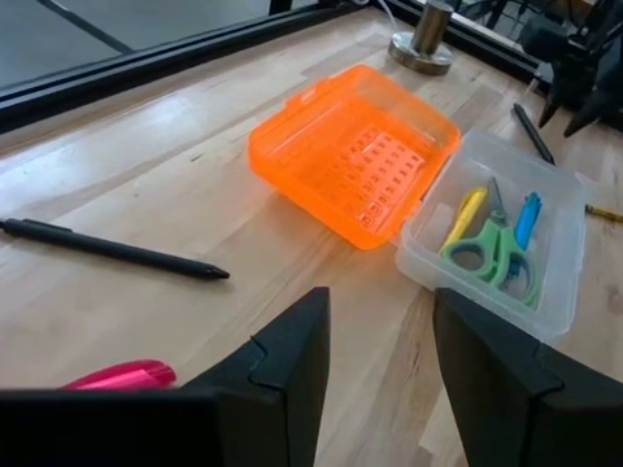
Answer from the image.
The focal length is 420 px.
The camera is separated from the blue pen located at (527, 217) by three hundred seventy-eight millimetres.
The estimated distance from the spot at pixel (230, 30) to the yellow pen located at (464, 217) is three hundred fifty-three millimetres.
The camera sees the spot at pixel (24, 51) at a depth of one thousand nine hundred eighty-five millimetres.
